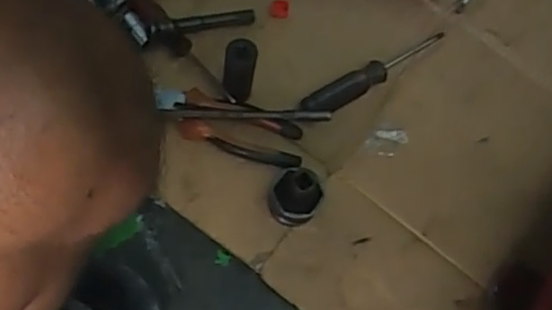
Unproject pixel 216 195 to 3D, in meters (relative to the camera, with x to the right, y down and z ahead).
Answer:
(-0.062, 0.042, 0.624)

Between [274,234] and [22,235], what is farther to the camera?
[274,234]

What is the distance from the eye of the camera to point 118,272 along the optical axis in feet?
1.894

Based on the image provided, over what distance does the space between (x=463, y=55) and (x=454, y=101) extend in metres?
0.063

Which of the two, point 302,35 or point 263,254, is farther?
point 302,35

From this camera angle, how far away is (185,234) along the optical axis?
24.18 inches

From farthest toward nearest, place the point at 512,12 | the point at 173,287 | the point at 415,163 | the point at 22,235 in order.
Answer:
the point at 512,12
the point at 415,163
the point at 173,287
the point at 22,235

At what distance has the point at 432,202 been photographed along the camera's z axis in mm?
648

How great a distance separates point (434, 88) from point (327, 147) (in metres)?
0.144

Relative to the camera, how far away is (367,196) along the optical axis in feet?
2.110

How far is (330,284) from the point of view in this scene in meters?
0.612

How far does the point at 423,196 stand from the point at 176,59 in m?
0.303

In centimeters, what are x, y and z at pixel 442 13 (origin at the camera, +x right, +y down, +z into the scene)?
(19.0, -16.1, 72.1)

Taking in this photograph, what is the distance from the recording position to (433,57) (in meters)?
0.709

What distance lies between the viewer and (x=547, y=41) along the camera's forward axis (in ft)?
2.424

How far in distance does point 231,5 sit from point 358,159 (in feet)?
0.735

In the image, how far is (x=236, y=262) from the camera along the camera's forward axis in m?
0.615

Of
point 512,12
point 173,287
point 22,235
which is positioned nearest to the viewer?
point 22,235

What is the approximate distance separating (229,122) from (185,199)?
0.308ft

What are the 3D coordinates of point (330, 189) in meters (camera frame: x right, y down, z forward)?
(0.057, 0.037, 0.647)

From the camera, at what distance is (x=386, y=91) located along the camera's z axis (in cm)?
68.4

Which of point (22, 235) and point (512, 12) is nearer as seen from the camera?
point (22, 235)

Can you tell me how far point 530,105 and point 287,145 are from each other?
28.0cm
